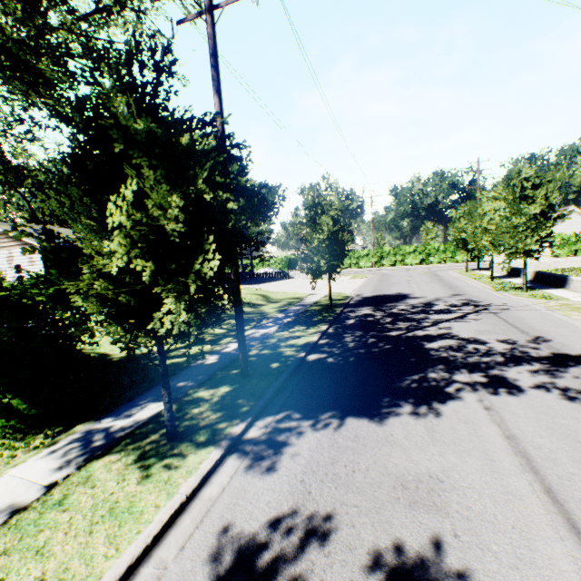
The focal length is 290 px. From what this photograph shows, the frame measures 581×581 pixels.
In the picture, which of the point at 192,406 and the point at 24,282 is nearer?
the point at 192,406

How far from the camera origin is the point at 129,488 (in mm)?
4176

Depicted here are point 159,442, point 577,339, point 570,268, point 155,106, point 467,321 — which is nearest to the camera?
point 155,106

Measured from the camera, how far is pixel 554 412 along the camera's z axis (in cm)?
536

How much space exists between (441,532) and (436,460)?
4.00 ft

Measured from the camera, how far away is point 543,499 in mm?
3611

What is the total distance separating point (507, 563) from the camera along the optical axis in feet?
9.64

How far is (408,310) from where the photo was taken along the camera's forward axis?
15.0m

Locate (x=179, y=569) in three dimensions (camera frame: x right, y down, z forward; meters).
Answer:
(-1.20, 3.01, 3.13)

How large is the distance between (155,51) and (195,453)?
625 cm

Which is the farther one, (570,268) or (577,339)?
(570,268)

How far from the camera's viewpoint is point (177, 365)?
30.9 feet

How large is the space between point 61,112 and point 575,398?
33.0 ft

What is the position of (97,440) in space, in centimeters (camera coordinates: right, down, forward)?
(-360, 280, 542)

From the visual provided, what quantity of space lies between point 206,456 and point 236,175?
199 inches

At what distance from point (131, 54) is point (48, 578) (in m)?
6.34

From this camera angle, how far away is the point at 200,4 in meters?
9.17

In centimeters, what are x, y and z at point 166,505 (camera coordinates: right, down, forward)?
(-164, 284, 384)

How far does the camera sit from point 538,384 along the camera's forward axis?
6.42 metres

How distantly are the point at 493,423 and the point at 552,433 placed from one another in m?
0.81

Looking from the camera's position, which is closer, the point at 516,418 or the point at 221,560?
the point at 221,560

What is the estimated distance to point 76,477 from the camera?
14.8ft

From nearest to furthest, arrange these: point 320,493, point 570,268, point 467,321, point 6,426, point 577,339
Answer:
point 320,493
point 6,426
point 577,339
point 467,321
point 570,268
